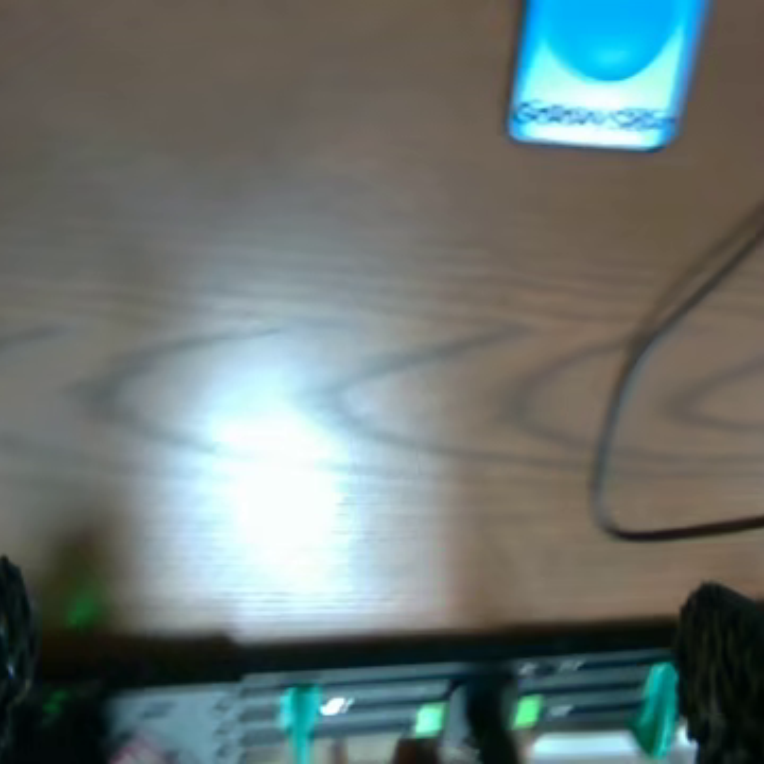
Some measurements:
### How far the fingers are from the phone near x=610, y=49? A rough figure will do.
Looks like 28cm.

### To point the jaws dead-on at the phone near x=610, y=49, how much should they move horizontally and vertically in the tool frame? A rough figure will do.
Go 11cm to the right and 7cm up.

